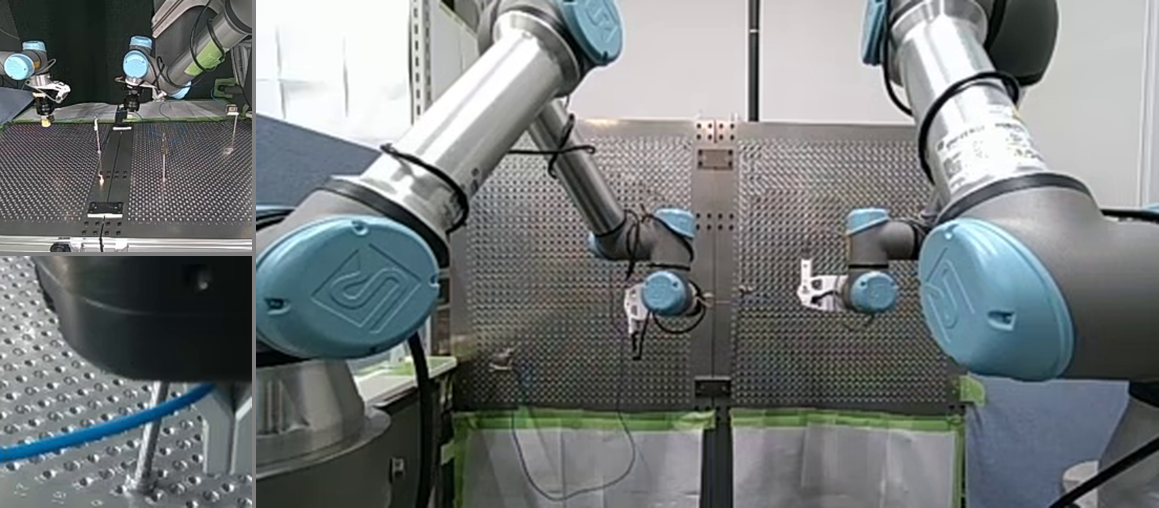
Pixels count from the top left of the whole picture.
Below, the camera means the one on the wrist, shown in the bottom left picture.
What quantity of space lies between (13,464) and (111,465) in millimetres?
54

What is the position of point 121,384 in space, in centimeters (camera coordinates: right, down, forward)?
(-0.3, 0.1, 42.2)

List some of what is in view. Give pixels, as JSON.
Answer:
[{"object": "thin post", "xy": [148, 435]}]

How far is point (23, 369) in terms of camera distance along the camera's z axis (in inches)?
16.49

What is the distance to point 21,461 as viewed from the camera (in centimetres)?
34.6

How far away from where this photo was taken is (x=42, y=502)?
0.324m

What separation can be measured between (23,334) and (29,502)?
0.164m

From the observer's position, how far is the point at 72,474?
1.127 ft

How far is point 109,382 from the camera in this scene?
0.421 m

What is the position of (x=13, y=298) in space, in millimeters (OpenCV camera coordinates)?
(-85, -64, 494)

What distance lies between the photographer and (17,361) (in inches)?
16.74

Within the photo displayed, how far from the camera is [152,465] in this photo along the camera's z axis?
0.358 meters

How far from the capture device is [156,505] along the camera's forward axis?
1.091 feet
